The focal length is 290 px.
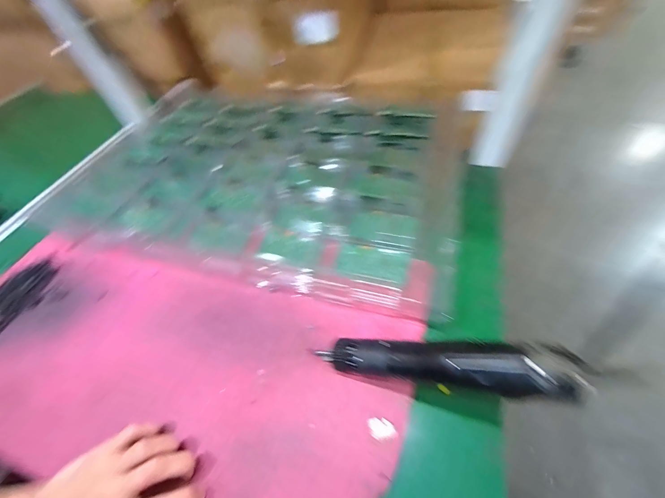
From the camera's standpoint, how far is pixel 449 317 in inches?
12.24

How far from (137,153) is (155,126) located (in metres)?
0.09

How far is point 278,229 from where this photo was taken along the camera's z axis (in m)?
0.42

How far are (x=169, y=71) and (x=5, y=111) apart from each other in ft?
1.75

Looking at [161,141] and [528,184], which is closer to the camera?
[161,141]

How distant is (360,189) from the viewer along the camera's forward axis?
1.477 feet

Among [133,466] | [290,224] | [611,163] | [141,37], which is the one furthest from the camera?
[611,163]

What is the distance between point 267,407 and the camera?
0.29m

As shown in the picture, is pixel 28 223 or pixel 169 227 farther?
pixel 28 223

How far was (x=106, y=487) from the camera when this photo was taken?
240 mm

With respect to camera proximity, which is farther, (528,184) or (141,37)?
(528,184)

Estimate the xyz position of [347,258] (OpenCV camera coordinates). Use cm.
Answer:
(1.9, 1.3, 37.7)

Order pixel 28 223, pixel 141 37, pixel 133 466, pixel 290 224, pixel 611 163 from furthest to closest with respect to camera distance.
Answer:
pixel 611 163
pixel 141 37
pixel 28 223
pixel 290 224
pixel 133 466

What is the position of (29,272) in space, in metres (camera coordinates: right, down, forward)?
(-0.466, 0.036, 0.440)

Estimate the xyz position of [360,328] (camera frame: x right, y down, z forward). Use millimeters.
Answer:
(32, 92, 329)

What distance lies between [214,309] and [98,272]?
210mm

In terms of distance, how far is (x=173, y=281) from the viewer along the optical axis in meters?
0.40

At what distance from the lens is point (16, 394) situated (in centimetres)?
34.0

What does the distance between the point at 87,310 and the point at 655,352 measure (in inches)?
71.13

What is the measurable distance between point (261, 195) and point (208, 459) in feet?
1.14

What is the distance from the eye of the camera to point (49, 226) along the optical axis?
48.9 centimetres

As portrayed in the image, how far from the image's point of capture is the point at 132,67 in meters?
1.01

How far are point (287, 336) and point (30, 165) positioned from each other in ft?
4.61
